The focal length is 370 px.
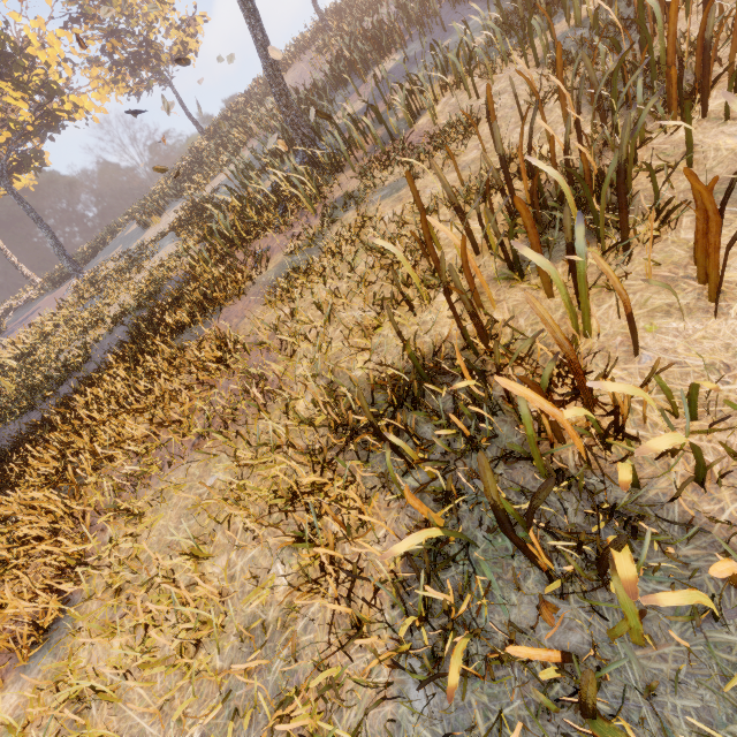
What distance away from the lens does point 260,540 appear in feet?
11.5

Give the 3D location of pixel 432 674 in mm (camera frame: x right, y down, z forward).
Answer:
(365, 1745, 2104)

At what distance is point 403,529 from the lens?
2805 millimetres

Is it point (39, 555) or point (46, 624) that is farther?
point (39, 555)

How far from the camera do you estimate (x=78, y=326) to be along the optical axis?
14.8 metres

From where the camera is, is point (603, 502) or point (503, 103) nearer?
point (603, 502)

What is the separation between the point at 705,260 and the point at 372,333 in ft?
10.0

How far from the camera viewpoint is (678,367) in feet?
8.02

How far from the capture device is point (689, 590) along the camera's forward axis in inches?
55.3

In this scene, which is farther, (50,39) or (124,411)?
(50,39)

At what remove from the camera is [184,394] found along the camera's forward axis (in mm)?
5797

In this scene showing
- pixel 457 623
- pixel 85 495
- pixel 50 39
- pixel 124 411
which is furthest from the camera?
pixel 50 39

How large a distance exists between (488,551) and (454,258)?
3.49m

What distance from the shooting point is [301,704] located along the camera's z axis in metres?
2.50

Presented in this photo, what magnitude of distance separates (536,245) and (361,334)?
7.48ft

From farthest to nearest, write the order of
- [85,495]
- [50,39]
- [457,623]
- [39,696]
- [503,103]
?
[50,39]
[503,103]
[85,495]
[39,696]
[457,623]

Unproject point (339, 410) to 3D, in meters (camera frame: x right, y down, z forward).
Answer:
(-0.29, 0.41, 3.62)

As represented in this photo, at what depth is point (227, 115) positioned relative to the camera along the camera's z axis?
107 ft

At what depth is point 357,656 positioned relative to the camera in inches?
97.6

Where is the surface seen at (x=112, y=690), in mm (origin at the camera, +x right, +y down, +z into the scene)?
(-2314, 2907, 3328)

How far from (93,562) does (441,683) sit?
4.55 metres

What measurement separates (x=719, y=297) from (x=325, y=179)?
9.02 metres

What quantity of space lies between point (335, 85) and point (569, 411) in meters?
19.7
